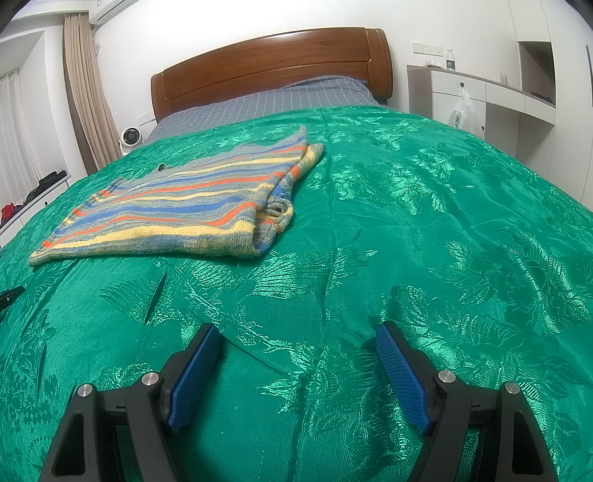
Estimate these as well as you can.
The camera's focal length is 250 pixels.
Need to know the nearer one: the spot at (201, 459) or the spot at (128, 111).
That's the spot at (201, 459).
Quick one: how much further out is the spot at (474, 180) than the spot at (247, 473)?
Around 139 mm, I think.
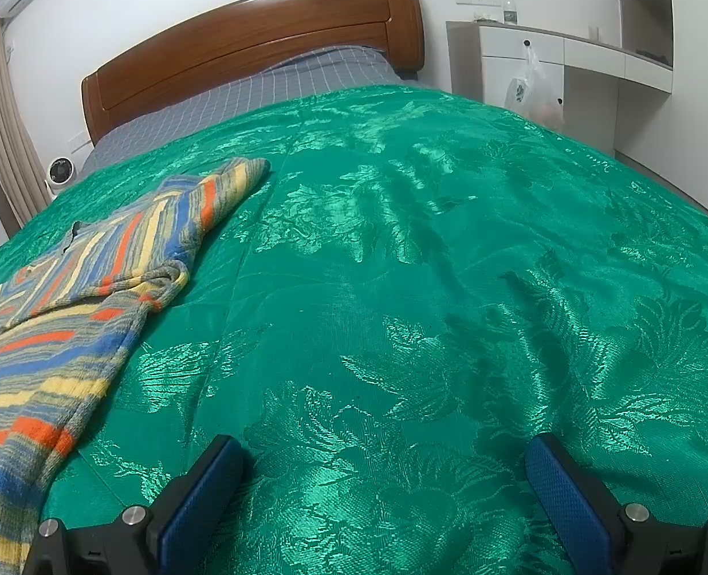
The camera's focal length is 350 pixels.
Need to know the nearer one: the spot at (132, 114) or the spot at (286, 393).
That's the spot at (286, 393).
Quick one: how much further out is the spot at (440, 62) than the spot at (366, 442)?
Around 1504 mm, I think.
